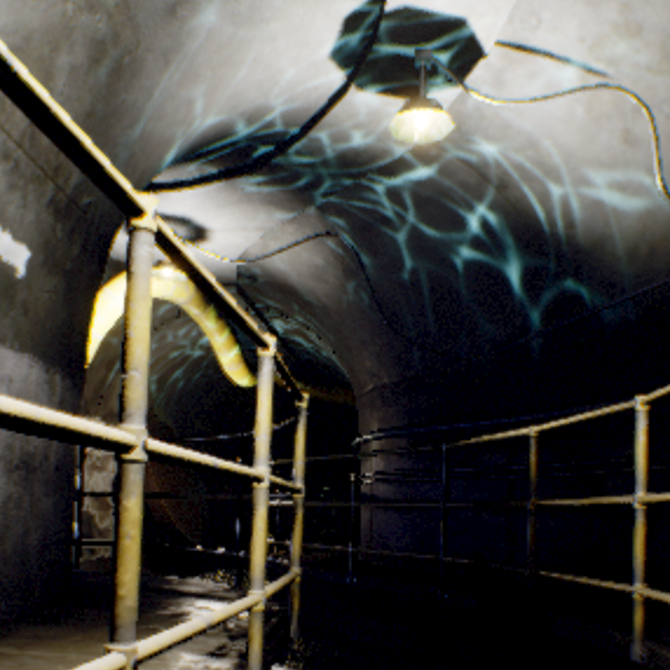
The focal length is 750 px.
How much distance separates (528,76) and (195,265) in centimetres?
448

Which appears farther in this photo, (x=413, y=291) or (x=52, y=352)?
(x=413, y=291)

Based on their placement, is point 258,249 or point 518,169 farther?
point 258,249

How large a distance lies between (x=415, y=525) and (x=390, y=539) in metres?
0.55

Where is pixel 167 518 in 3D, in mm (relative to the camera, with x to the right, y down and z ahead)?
(-3033, 3365, 13070)

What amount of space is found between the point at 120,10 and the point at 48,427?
337 centimetres

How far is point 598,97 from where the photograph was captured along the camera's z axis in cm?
565

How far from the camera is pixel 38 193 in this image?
3.94 metres

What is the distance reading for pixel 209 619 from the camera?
204 cm

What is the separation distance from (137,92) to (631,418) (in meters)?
4.46

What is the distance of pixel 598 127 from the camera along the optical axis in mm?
5840

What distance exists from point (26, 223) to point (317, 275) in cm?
576

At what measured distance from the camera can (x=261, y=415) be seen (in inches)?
111

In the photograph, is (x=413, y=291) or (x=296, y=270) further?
(x=296, y=270)

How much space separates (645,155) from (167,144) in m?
3.31

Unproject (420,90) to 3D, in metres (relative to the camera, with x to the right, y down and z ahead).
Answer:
(0.57, -1.58, 5.56)

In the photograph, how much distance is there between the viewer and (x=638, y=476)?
3.77m

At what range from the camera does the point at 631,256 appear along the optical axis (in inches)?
244

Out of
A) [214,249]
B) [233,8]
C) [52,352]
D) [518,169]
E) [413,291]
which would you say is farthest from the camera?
[214,249]

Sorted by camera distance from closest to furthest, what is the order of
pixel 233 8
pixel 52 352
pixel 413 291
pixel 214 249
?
1. pixel 52 352
2. pixel 233 8
3. pixel 413 291
4. pixel 214 249

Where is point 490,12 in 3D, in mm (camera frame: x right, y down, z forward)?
(962, -1919, 5198)

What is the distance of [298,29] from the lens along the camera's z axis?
526 centimetres

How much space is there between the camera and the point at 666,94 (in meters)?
5.23
